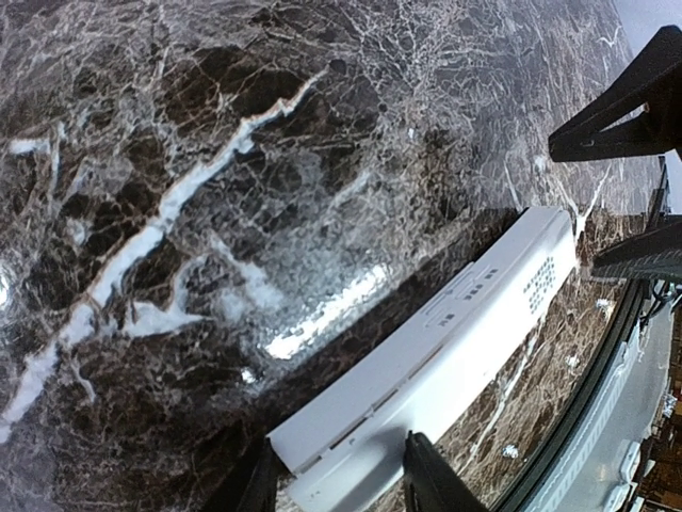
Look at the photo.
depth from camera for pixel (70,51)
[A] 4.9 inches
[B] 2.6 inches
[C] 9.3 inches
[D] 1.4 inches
B
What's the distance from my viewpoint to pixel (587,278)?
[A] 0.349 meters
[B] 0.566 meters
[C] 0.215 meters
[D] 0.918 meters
C
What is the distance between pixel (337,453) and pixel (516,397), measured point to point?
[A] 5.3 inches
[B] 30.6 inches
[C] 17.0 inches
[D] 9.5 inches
A
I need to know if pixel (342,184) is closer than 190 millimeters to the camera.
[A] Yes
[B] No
A
